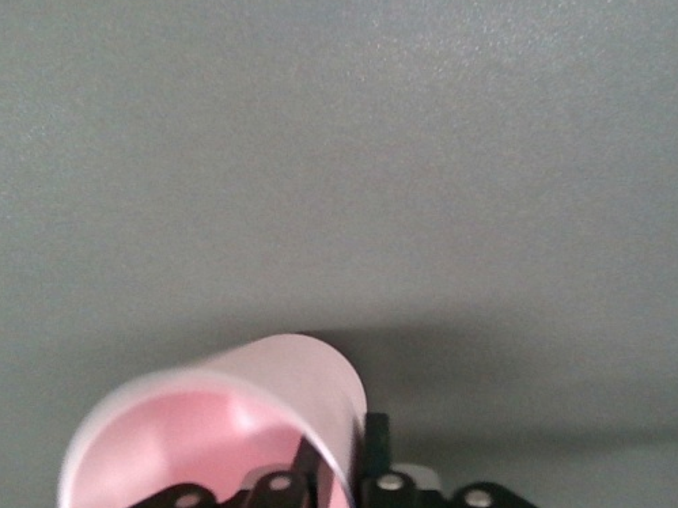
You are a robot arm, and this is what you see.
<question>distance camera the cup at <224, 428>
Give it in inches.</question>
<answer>About 7.3 in from the camera.</answer>
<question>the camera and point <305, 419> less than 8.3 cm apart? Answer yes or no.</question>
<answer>no</answer>
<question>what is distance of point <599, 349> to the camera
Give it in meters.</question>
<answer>Close to 0.190 m.</answer>
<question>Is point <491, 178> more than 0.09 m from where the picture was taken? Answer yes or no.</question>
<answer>yes</answer>
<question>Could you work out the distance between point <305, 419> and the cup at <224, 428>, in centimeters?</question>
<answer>Just about 7.1 cm.</answer>
